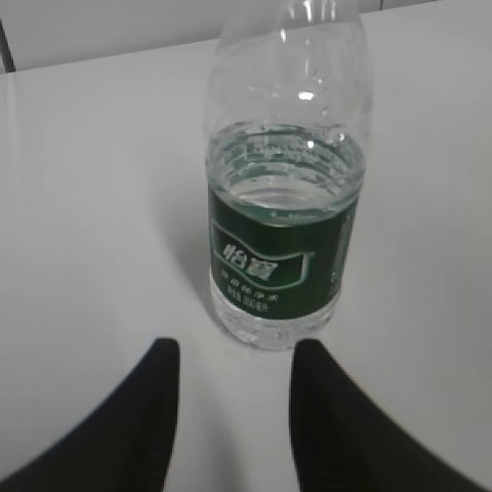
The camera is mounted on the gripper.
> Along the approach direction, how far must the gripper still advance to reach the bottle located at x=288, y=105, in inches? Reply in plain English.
Along where the gripper points, the separation between its tips and the bottle located at x=288, y=105 is 12.0 inches.
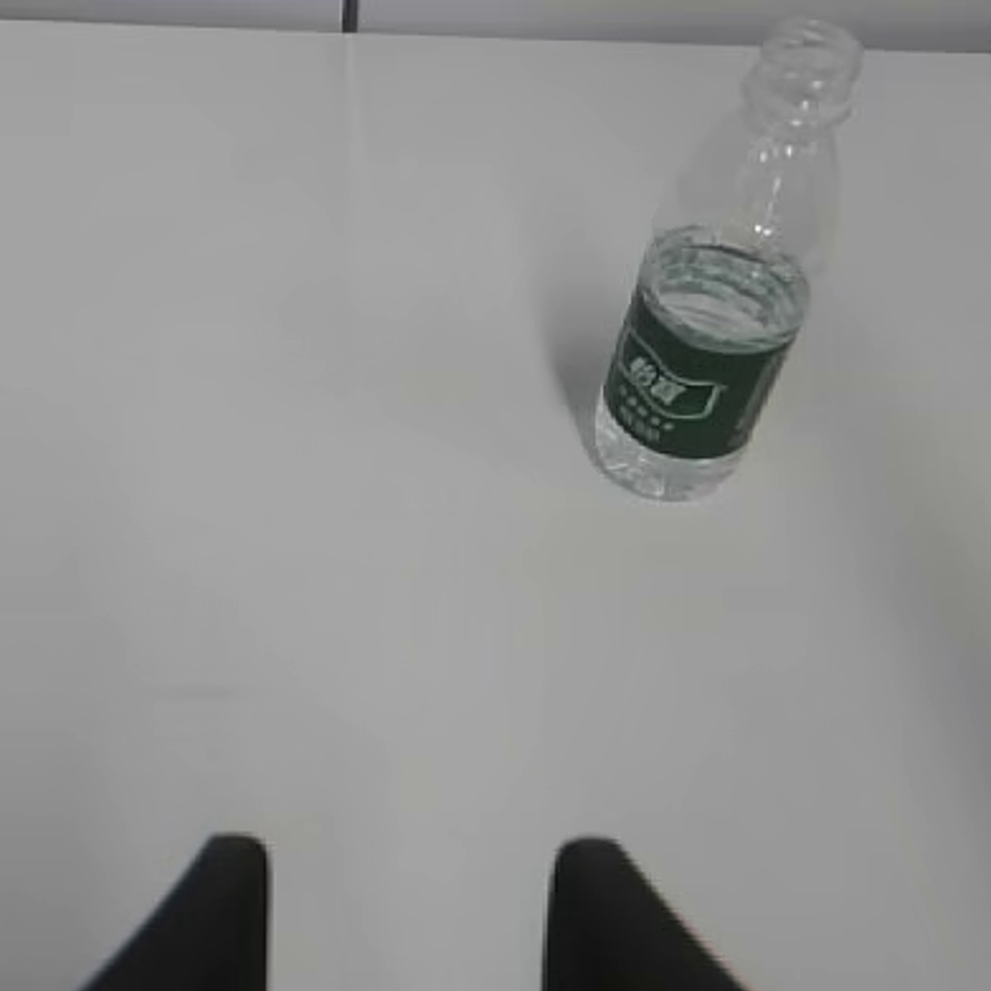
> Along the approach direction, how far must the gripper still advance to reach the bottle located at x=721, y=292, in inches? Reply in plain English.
Along where the gripper points, the separation between its tips and the bottle located at x=721, y=292 is 12.3 inches.
